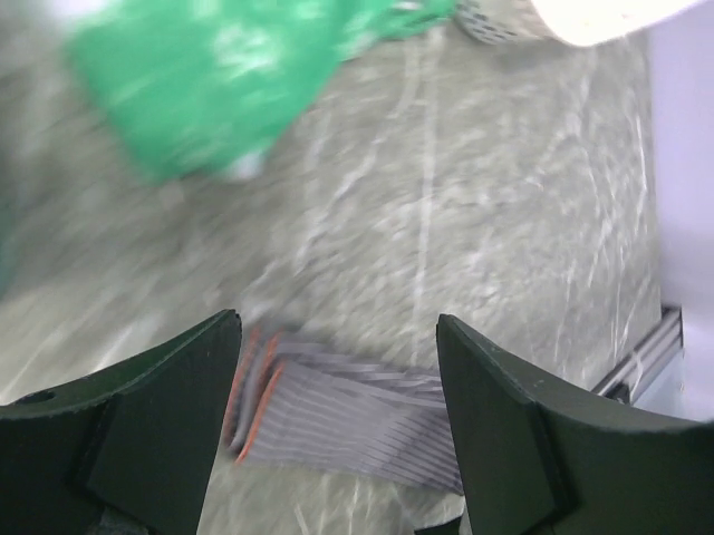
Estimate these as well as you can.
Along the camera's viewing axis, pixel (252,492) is 29.3 cm out.
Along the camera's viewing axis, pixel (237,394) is 27.9 cm out.
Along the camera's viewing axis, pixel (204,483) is 11.7 cm out.
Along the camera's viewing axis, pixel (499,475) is 8.6 cm out.
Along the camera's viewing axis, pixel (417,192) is 34.6 cm out.
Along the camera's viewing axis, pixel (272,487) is 30.2 cm out.
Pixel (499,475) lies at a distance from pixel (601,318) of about 53.5 cm.
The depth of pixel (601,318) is 54.2 cm.
